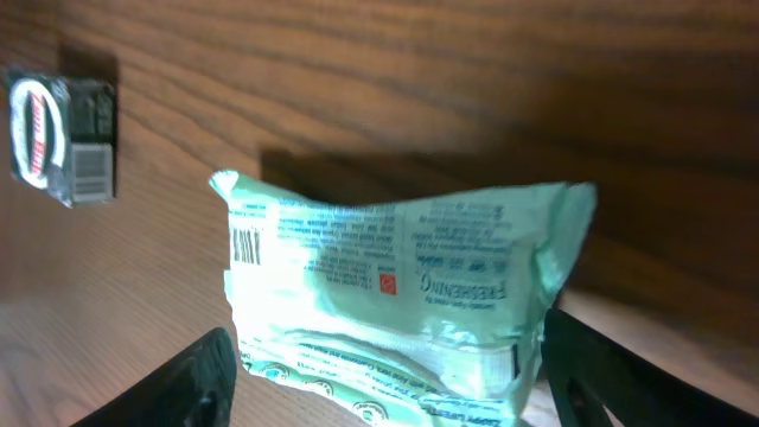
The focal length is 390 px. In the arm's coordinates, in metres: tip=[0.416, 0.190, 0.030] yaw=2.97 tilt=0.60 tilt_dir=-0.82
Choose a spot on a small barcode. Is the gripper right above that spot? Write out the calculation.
Small barcode: at (247, 247)
Going straight down, the gripper lands at: (395, 336)
Error right in the image: about -0.053 m
Error up in the image: about 0.020 m
Image right, in the arm's axes = (cos(yaw), sin(yaw)) = (cos(2.97), sin(2.97)) = (-0.985, 0.171)
Image up, in the arm's axes = (-sin(yaw), cos(yaw)) = (-0.171, -0.985)
Move = error right * image right + error up * image up = -0.053 * (-0.985, 0.171) + 0.020 * (-0.171, -0.985) = (0.049, -0.029) m
New position = tip + move = (0.416, 0.190) + (0.049, -0.029) = (0.465, 0.161) m
Distance to move = sqrt(0.049^2 + (-0.029)^2) = 0.057 m
Lined up (within 0.02 m)? 0.057 >= 0.02, so no
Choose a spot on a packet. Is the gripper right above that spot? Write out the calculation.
Packet: at (391, 285)
Going straight down, the gripper lands at: (395, 336)
Error right in the image: about -0.001 m
Error up in the image: about 0.014 m
Image right, in the arm's axes = (cos(yaw), sin(yaw)) = (cos(2.97), sin(2.97)) = (-0.985, 0.171)
Image up, in the arm's axes = (-sin(yaw), cos(yaw)) = (-0.171, -0.985)
Move = error right * image right + error up * image up = -0.001 * (-0.985, 0.171) + 0.014 * (-0.171, -0.985) = (-0.001, -0.014) m
New position = tip + move = (0.416, 0.190) + (-0.001, -0.014) = (0.415, 0.176) m
Distance to move = sqrt((-0.001)^2 + (-0.014)^2) = 0.014 m
Lined up (within 0.02 m)? 0.014 < 0.02, so yes
